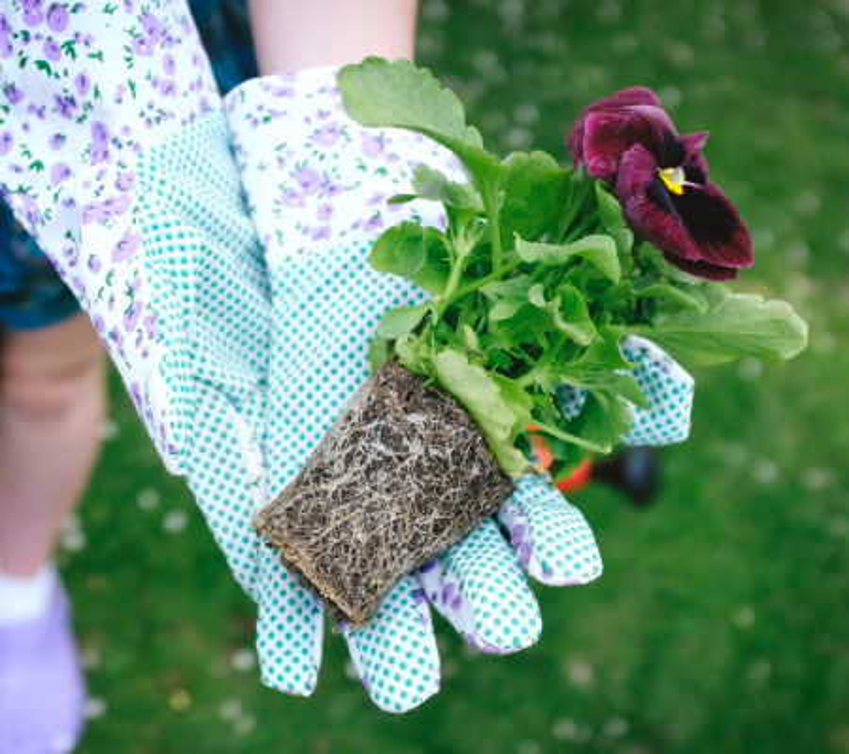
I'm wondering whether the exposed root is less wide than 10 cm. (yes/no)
Yes.
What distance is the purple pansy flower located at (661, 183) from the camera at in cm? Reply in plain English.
47.5 cm, roughly.
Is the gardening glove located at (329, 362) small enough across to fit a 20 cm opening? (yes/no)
Yes.
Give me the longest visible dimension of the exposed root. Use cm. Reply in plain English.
It's about 8.0 cm long.
